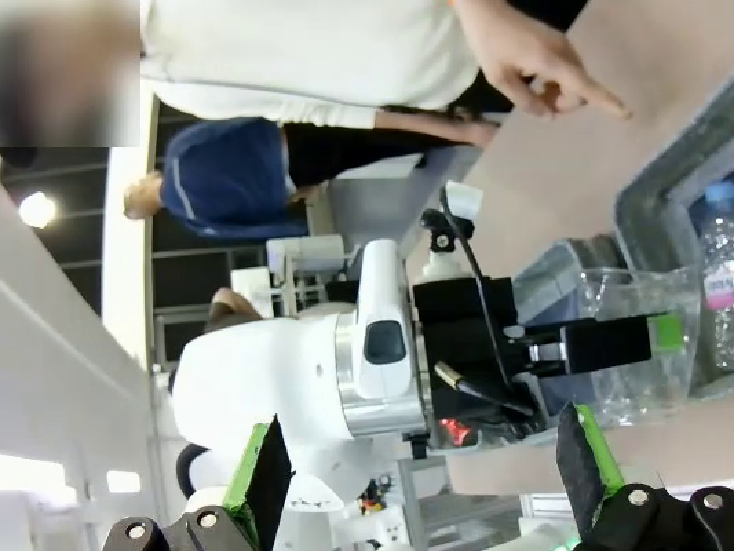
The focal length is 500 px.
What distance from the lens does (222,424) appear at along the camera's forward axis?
32.1 centimetres

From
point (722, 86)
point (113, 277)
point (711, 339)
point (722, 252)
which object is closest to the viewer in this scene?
point (722, 86)

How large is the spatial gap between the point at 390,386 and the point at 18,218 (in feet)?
9.899

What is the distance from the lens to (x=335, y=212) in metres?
6.253

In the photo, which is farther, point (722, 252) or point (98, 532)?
point (98, 532)

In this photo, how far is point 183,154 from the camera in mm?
2246

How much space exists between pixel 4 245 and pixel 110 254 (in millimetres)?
4020

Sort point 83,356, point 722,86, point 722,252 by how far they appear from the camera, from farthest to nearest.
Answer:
point 83,356 > point 722,252 > point 722,86

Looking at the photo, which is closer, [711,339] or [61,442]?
[711,339]

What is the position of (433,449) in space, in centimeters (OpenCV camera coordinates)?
(13.9, 37.1, 102.4)

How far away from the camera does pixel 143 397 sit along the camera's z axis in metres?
5.268

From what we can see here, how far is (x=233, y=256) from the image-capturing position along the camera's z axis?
654.9cm

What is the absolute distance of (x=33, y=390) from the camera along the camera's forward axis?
2422mm

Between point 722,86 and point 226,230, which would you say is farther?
point 226,230

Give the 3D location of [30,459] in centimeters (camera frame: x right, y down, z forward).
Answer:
(-182.6, 96.4, 215.3)

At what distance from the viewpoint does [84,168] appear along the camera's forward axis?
6183 mm

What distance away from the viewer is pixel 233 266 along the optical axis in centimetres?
647.8

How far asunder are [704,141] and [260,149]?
2120 mm

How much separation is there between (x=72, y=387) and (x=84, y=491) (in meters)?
0.731

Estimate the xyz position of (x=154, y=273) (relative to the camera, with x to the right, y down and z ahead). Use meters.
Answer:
(-2.833, -0.043, 6.328)

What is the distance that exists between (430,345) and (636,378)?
0.143 metres

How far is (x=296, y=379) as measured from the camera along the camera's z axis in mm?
309

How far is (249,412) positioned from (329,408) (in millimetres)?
56
